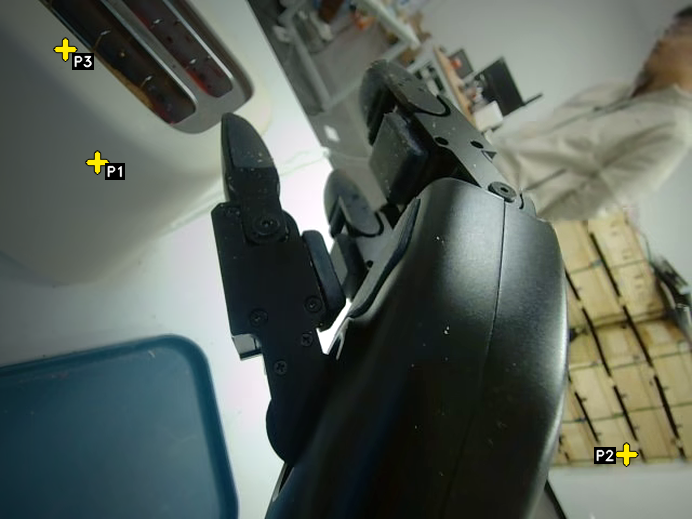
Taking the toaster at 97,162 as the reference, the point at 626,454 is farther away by 7.2 feet.
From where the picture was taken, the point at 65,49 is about 0.4 feet away.
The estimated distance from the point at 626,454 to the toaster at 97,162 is 11.6 feet.
